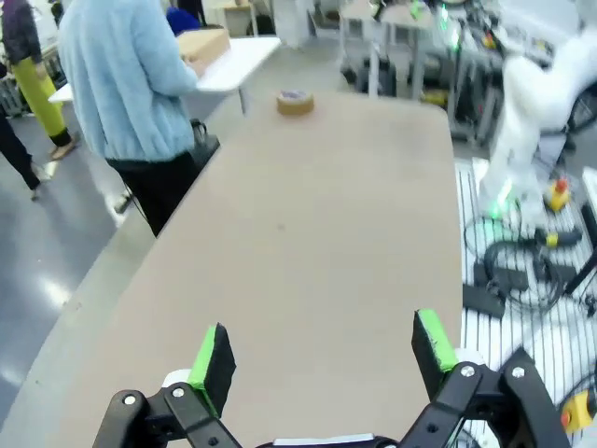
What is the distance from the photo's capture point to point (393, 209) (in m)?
0.674

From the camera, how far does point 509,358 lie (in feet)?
1.912

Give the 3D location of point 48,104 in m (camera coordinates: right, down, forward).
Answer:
(-2.163, -1.141, 2.112)

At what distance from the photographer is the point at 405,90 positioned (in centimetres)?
259.1

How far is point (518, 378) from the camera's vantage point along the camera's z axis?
81mm

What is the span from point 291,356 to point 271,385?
0.181 feet

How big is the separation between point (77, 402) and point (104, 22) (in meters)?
0.831

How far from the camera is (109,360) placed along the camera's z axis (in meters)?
0.475

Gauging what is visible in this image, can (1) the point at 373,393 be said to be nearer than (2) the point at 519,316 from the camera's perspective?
Yes

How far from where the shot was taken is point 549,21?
1450 millimetres

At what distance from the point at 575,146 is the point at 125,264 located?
3626mm

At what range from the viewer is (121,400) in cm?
8.8

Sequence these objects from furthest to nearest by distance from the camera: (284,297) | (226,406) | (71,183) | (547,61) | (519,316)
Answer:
(71,183)
(547,61)
(519,316)
(284,297)
(226,406)

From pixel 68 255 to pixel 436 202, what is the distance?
1.898 m

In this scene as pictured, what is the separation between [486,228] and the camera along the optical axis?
0.820 meters

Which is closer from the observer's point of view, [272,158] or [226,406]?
[226,406]

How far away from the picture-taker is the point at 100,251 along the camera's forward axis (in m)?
1.637

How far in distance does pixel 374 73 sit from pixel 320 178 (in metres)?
1.572

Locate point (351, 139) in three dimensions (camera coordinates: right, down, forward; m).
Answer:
(0.124, -0.256, 0.838)

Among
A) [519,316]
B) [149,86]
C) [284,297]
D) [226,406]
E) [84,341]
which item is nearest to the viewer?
[226,406]

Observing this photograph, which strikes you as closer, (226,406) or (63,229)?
(226,406)

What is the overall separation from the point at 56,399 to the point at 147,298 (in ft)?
3.728

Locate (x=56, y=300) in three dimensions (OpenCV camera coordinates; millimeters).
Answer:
(-1303, 324, 1429)
